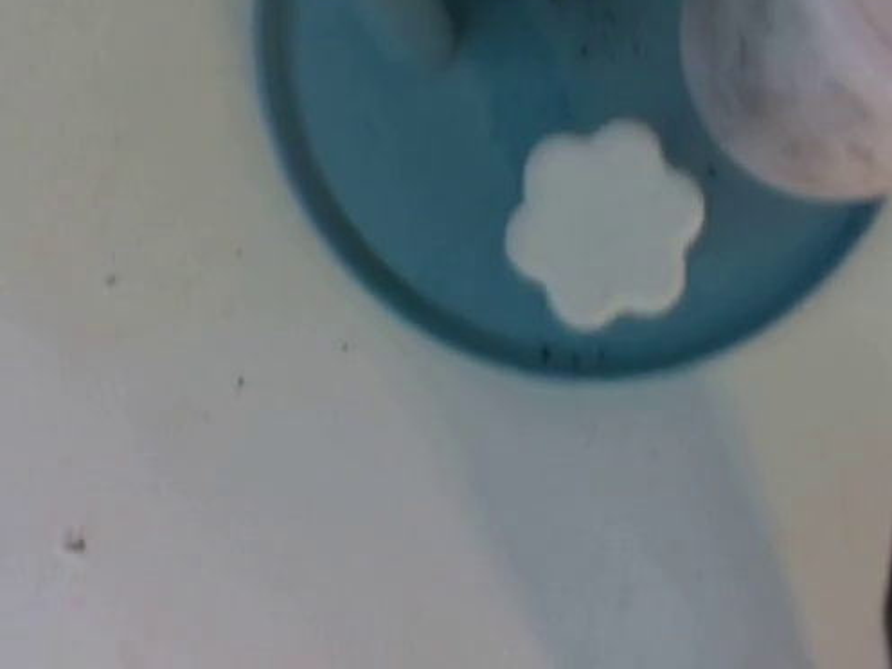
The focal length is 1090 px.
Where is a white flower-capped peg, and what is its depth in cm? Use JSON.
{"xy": [605, 227], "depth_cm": 19.3}
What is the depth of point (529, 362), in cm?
32.9
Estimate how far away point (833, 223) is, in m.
0.33
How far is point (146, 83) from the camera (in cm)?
32.7
